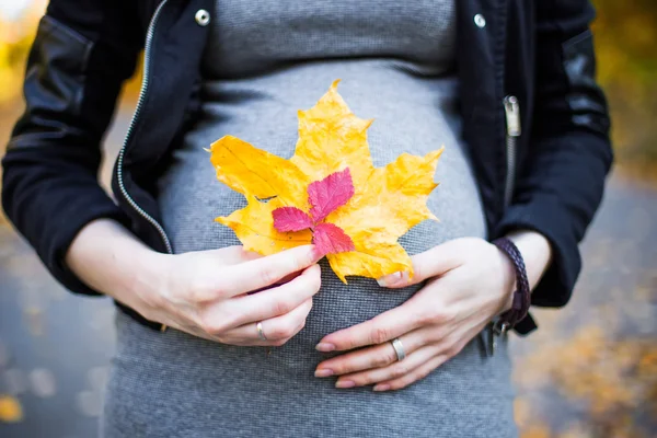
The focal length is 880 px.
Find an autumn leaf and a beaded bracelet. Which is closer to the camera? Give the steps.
Autumn leaf: at (329, 193), depth ≈ 56.0 cm
Beaded bracelet: at (519, 290), depth ≈ 63.1 cm
Comparison: 56.0 < 63.1
Closer to the camera: autumn leaf
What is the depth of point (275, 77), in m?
0.67
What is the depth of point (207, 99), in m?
0.69
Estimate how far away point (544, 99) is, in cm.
72.9
